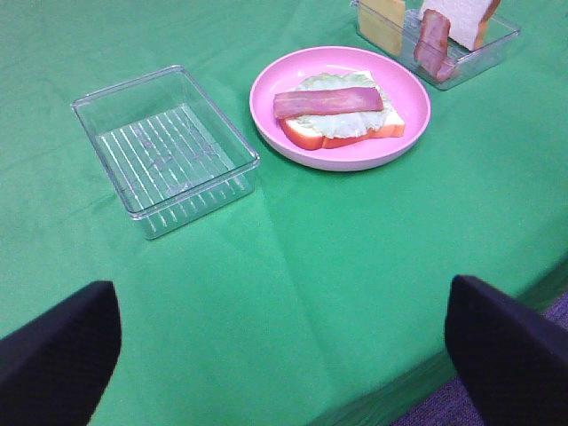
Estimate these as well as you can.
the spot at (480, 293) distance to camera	4.1 inches
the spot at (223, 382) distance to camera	13.4 inches
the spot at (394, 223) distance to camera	17.3 inches
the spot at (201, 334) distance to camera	14.4 inches
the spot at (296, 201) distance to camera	18.0 inches
